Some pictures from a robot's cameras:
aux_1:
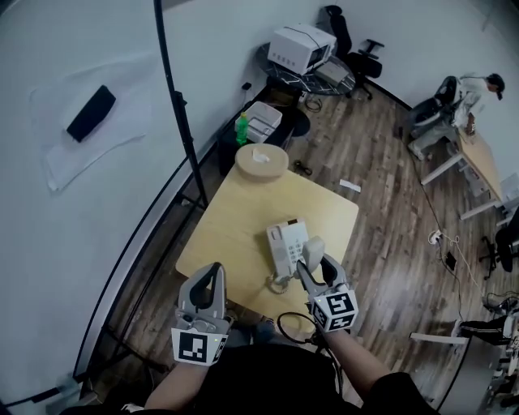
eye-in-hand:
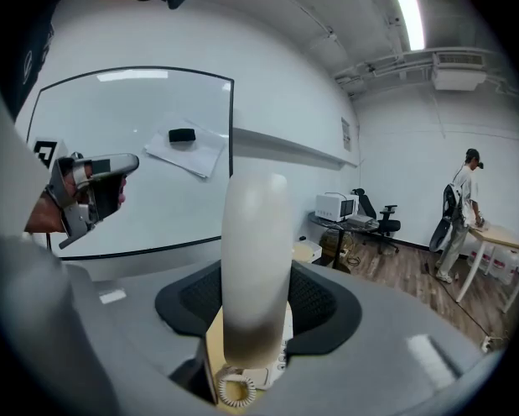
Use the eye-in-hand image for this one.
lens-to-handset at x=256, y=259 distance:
7.6cm
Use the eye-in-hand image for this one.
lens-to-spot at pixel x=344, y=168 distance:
202.8cm
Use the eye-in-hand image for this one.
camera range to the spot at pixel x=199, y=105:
47.6cm
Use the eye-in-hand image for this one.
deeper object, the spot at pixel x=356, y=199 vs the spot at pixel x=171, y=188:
the spot at pixel x=356, y=199
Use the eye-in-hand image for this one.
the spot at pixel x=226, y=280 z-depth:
8.0cm
